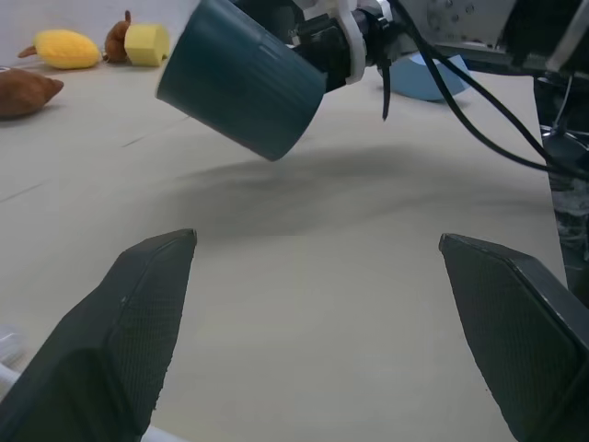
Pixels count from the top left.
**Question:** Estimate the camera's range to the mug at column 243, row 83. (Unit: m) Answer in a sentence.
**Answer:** The distance between the lens and the mug at column 243, row 83 is 0.22 metres.

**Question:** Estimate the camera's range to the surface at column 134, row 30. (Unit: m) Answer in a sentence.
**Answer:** The distance between the lens and the surface at column 134, row 30 is 0.62 metres.

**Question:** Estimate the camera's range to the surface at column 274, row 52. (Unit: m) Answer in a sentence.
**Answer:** The distance between the lens and the surface at column 274, row 52 is 0.23 metres.

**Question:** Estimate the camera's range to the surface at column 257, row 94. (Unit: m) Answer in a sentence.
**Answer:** The distance between the lens and the surface at column 257, row 94 is 0.23 metres.

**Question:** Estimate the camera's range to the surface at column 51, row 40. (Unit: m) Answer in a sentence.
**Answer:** The distance between the lens and the surface at column 51, row 40 is 0.59 metres.

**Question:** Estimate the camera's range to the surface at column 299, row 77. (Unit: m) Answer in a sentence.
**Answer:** The distance between the lens and the surface at column 299, row 77 is 0.24 metres.

